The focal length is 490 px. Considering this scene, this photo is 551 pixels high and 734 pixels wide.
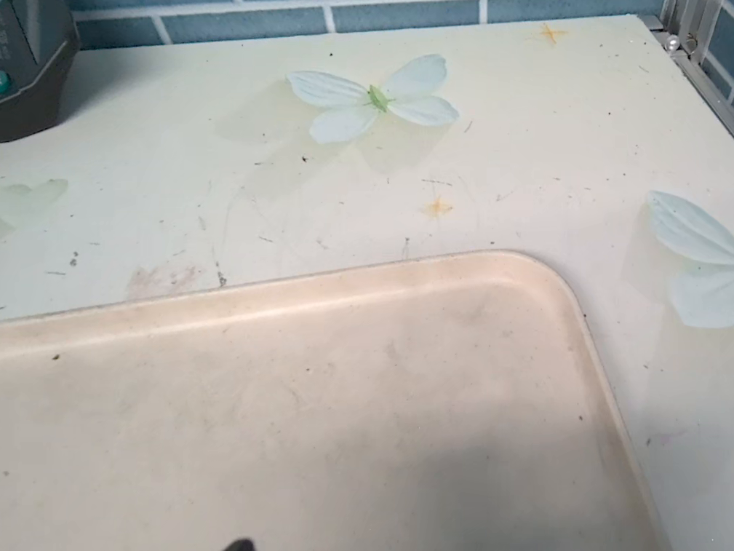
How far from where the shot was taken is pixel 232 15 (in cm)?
42.4

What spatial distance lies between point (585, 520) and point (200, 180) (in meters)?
0.25

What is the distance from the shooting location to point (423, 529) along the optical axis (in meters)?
0.16

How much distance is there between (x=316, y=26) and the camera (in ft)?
1.38

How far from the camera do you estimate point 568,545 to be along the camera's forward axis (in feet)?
0.48

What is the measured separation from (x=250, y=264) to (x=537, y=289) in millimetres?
134

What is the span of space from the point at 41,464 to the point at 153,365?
0.139 ft

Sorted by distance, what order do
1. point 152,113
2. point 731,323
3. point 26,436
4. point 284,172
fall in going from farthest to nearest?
point 152,113, point 284,172, point 26,436, point 731,323

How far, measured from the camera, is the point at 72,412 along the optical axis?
8.39 inches

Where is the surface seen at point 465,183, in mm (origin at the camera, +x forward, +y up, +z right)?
(265, 46, 55)

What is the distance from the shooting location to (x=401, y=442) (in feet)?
0.58

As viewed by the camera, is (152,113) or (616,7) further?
(616,7)

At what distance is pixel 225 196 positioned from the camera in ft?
0.94

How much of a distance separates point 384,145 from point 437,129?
0.112 ft

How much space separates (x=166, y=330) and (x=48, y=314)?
2.23 inches

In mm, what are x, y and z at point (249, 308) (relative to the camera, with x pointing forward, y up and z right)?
(226, -13, -45)

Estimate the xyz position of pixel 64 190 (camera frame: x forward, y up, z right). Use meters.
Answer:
(0.305, 0.041, -0.149)

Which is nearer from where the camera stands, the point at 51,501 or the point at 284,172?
the point at 51,501

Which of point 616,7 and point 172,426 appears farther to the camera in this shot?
point 616,7

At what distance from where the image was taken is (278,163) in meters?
0.30

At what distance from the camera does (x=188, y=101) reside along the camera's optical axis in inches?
13.76

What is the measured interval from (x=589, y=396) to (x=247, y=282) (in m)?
0.16

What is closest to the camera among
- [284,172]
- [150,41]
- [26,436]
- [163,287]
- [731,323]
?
[731,323]
